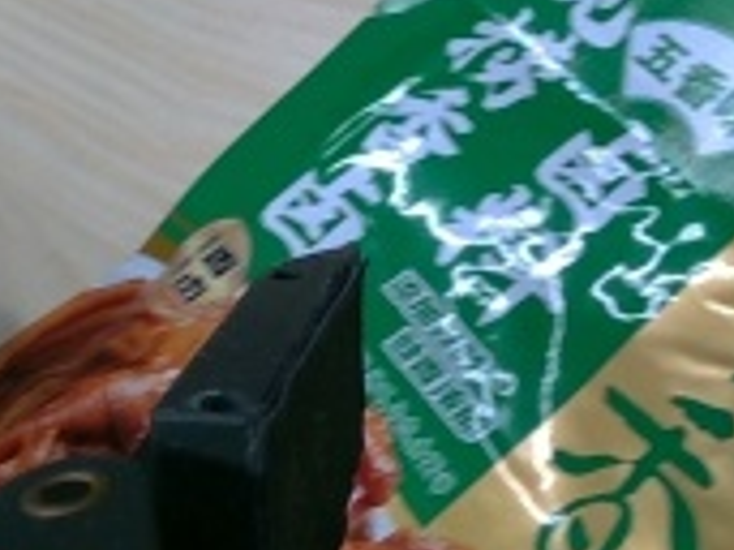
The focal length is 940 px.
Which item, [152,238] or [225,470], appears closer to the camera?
[225,470]

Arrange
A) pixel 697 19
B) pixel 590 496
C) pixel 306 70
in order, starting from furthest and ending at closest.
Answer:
pixel 306 70
pixel 697 19
pixel 590 496

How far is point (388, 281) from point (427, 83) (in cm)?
4.8

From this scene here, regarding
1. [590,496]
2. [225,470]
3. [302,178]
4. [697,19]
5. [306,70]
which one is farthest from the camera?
[306,70]

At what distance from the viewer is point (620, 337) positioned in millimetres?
171

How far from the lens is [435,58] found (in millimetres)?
209

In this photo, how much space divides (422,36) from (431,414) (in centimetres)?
8.9

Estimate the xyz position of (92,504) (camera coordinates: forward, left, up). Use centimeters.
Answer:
(6.9, 1.9, -1.6)

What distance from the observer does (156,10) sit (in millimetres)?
259

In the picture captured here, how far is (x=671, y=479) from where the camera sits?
159 millimetres

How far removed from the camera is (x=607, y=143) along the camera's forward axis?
0.608 ft

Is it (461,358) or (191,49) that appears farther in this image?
(191,49)

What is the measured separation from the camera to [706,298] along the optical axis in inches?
6.58

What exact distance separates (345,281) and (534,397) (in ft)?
0.28

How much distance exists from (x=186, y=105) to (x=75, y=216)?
3.8 cm

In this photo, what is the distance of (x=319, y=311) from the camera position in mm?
90

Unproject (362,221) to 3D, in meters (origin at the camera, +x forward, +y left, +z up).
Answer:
(0.198, 0.000, 0.011)

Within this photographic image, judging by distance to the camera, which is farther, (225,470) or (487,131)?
(487,131)

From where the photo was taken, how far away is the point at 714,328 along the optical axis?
0.17 meters

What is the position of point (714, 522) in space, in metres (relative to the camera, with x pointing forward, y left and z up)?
(0.154, -0.060, -0.043)

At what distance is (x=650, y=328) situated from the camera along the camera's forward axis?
0.17 m

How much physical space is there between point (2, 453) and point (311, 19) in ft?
0.40

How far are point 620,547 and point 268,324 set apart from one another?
0.10 m
